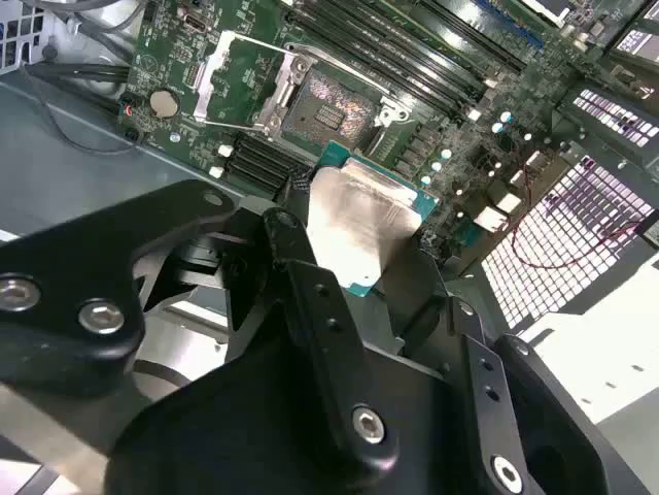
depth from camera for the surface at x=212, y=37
27.9 centimeters.
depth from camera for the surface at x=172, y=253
10.2 centimeters.
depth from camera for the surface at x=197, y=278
10.7 centimeters.
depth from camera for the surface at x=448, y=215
35.6 centimeters.
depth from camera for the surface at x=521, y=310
27.9 centimeters.
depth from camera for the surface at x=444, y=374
9.3 centimeters.
